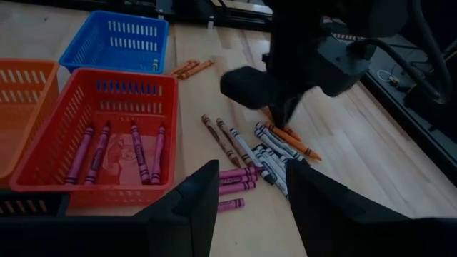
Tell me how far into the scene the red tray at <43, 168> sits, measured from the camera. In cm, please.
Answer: It's 19.2 cm away.
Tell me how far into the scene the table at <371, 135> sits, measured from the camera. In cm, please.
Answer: It's 37.7 cm away.
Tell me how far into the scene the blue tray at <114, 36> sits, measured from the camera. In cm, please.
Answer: It's 37.5 cm away.
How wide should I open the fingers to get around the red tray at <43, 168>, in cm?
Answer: About 11.3 cm across.
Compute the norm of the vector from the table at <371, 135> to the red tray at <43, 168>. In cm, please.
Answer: Approximately 42.9 cm.
